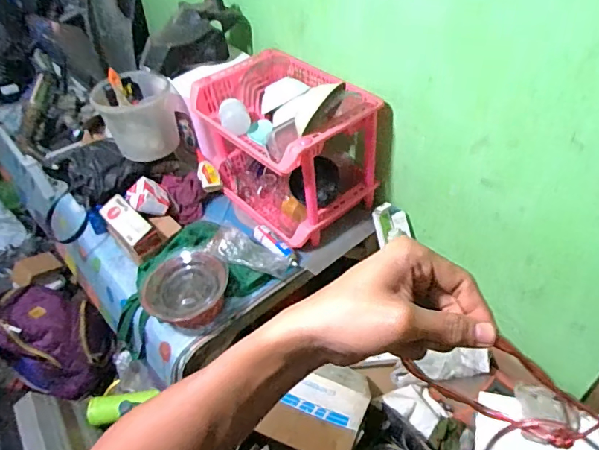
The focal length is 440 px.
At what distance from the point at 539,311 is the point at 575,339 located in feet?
0.326

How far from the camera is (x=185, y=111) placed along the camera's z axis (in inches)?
51.27

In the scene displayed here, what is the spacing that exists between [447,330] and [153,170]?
1.249 metres

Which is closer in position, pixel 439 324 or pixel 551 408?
pixel 439 324

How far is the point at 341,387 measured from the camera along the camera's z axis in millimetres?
1133

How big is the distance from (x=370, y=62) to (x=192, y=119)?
55.1 cm

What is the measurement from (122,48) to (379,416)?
5.225 feet

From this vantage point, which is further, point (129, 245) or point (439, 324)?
point (129, 245)

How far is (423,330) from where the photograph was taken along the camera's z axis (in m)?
0.252

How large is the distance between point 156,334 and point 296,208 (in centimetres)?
48.1

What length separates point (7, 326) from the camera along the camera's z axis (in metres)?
1.379

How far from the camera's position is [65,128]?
1.517m

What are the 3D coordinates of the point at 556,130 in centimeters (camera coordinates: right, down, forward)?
(48.3, -17.8, 80.0)

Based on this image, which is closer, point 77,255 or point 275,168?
point 275,168

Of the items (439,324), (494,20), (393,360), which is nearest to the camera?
(439,324)

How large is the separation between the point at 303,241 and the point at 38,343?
0.916 m

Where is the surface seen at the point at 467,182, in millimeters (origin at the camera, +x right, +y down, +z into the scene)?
(398, -99, 1024)

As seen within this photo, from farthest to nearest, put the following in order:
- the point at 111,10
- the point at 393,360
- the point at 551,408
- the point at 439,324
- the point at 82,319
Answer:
the point at 111,10 > the point at 82,319 > the point at 393,360 > the point at 551,408 > the point at 439,324

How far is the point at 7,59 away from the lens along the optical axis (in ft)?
5.721

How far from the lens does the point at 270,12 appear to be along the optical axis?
50.96 inches

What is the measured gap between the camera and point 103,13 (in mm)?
1730

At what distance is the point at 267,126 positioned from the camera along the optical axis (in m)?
1.207

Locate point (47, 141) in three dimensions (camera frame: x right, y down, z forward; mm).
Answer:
(-806, -269, 1479)
